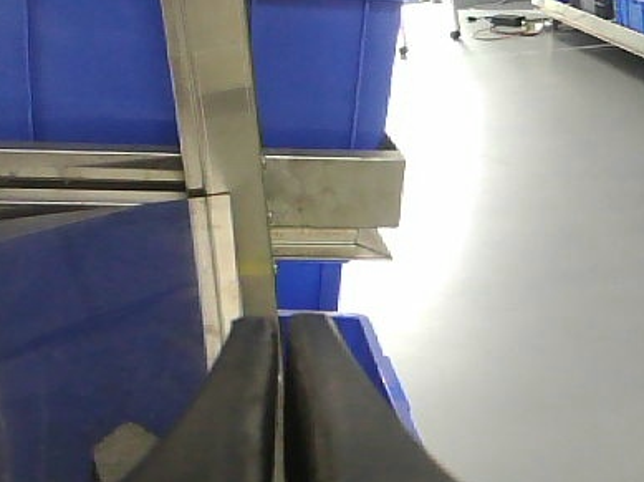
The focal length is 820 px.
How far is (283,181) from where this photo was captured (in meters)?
0.698

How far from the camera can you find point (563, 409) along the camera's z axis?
1.515 m

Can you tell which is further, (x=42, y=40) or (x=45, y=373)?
(x=42, y=40)

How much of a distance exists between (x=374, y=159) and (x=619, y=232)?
5.121 ft

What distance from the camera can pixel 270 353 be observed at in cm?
11.1

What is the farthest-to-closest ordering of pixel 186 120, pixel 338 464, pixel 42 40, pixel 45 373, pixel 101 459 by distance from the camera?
pixel 42 40, pixel 186 120, pixel 45 373, pixel 101 459, pixel 338 464

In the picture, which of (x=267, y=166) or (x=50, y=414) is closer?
(x=50, y=414)

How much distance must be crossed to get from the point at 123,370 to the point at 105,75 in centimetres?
34.1

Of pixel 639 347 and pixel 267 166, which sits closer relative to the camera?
pixel 267 166

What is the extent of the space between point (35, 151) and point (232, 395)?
0.613m

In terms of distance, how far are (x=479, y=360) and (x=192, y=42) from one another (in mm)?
1207

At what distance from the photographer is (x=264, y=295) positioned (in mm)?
683

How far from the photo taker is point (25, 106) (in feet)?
2.262

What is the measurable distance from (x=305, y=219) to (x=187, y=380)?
0.313 metres

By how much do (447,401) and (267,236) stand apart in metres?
0.981

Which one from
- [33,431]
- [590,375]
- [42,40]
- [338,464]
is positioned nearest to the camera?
[338,464]

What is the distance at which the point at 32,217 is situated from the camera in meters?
0.625

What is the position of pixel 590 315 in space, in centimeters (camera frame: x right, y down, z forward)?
(55.7, 15.3, 178.0)

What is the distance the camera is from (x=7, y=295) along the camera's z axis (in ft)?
1.678

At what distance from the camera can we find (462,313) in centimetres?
181.2

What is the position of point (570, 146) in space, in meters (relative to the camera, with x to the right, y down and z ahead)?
(0.784, -0.301, 2.647)

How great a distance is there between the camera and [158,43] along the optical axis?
2.237ft

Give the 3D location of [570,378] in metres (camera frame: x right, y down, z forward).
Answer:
(0.460, 0.254, 1.596)
